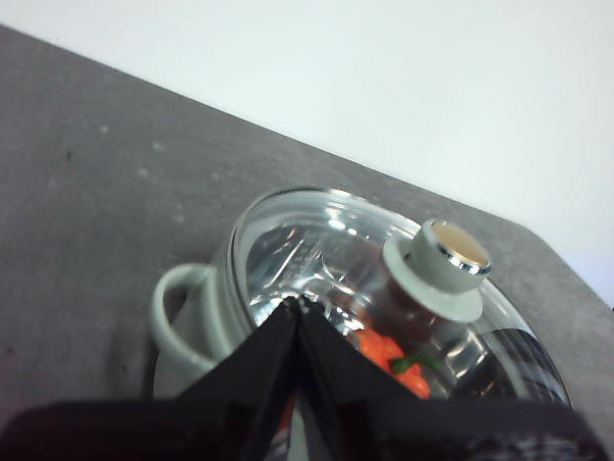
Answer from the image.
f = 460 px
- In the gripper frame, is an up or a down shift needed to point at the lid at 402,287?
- It's down.
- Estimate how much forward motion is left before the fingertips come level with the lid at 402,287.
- Something like 129 mm.
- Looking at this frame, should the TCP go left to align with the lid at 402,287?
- No.
